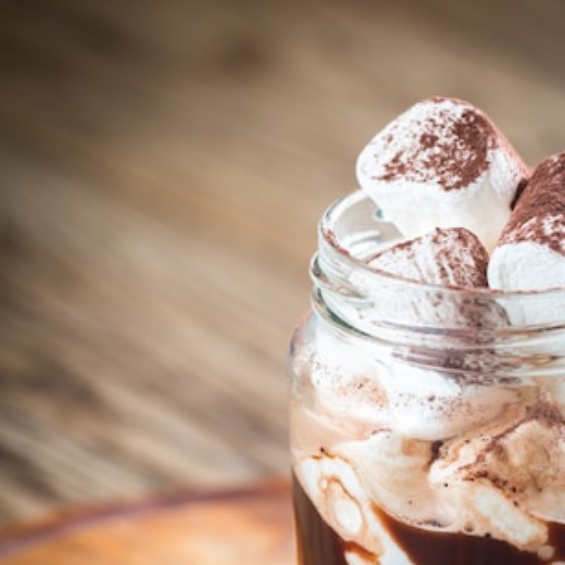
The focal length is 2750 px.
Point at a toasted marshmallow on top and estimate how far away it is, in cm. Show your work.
Location: (443, 169)
Opposite edges: (360, 153), (520, 184)
Size in the image = √((520 - 360)² + (184 - 153)²) = 163 px
Physical size ≈ 2.8 cm
Distance from the camera = focal length · physical size / size in the image = 2750 · 2.8 / 163 = 47.2 cm
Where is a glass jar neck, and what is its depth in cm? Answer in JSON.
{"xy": [483, 309], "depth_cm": 44.9}
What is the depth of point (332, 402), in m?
0.47
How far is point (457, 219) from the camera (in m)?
0.47
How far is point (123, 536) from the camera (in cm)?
61.4
